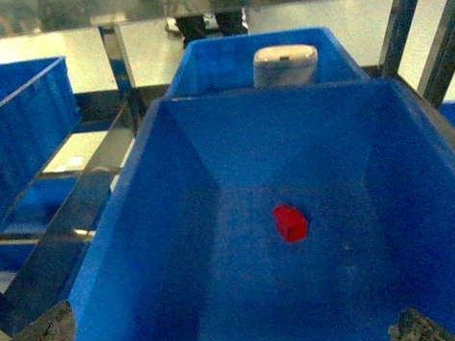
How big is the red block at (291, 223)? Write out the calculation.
True size ≈ 6.1 cm
Opposite edges: (282, 205), (299, 239)
Apparent size = √((299 − 282)² + (239 − 205)²) = 38 px
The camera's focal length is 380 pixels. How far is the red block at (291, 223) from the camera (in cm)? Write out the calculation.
Depth = focal length × true size ÷ apparent size = 380 × 6.1 ÷ 38 = 61.0 cm
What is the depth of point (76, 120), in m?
0.997
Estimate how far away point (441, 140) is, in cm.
42.4
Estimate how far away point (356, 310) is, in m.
0.471
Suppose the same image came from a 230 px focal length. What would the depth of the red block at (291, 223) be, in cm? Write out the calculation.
Depth = focal length × true size ÷ apparent size = 230 × 6.1 ÷ 38 = 36.9 cm
